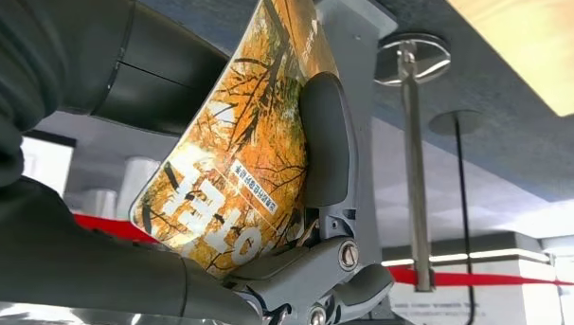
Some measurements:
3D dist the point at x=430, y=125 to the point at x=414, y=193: 85 centimeters.
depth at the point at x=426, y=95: 190 centimeters.
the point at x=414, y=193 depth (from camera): 144 centimeters.
